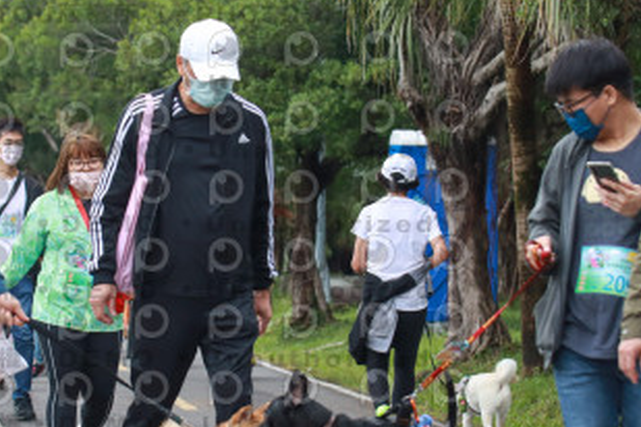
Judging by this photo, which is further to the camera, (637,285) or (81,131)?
(81,131)

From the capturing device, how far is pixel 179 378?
15.2 m

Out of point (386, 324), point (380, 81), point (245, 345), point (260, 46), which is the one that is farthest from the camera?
point (260, 46)

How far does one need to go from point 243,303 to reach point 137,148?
0.88 meters

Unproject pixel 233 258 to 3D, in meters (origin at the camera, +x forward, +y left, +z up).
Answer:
(14.81, 0.39, -0.20)

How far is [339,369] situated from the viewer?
39.3m

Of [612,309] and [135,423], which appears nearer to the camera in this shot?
[612,309]

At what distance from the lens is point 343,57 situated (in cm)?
5132

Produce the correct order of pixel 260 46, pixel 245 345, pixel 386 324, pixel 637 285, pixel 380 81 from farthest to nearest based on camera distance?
pixel 260 46, pixel 380 81, pixel 386 324, pixel 245 345, pixel 637 285

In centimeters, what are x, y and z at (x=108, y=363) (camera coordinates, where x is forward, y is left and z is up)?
(1921, 124, -88)

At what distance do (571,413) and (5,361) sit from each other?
3.10 m

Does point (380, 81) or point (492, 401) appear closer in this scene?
point (492, 401)

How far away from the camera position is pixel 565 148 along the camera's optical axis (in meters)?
13.2

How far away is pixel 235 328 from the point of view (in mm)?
14855

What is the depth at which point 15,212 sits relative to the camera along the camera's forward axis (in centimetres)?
2621

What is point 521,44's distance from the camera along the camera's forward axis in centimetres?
3302

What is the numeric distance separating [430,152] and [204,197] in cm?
2550

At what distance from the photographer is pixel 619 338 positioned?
40.9ft

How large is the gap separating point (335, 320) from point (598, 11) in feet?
110

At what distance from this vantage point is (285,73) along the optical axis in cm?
5086

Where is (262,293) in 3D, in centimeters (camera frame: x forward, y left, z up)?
(1516, 27, -37)

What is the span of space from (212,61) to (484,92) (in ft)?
85.0

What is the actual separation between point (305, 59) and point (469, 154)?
442 inches
